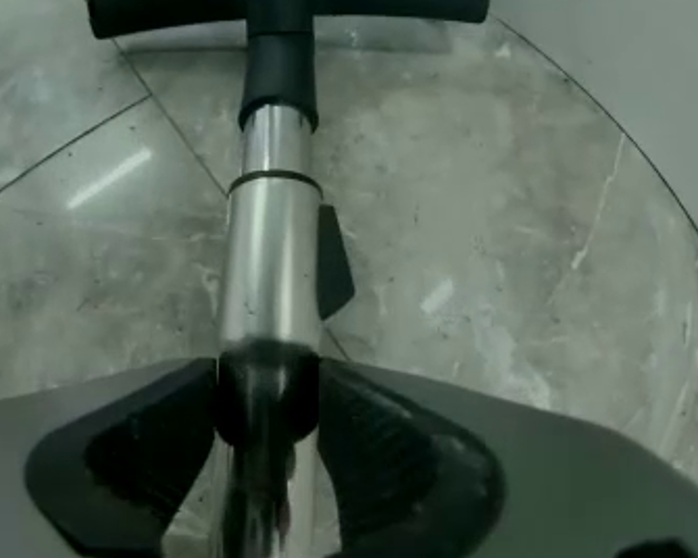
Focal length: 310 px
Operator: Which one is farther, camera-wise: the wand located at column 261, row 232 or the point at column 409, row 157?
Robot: the point at column 409, row 157
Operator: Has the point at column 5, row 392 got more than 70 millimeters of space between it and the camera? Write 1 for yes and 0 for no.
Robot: 1
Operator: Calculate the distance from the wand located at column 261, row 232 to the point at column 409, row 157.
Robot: 104 millimeters
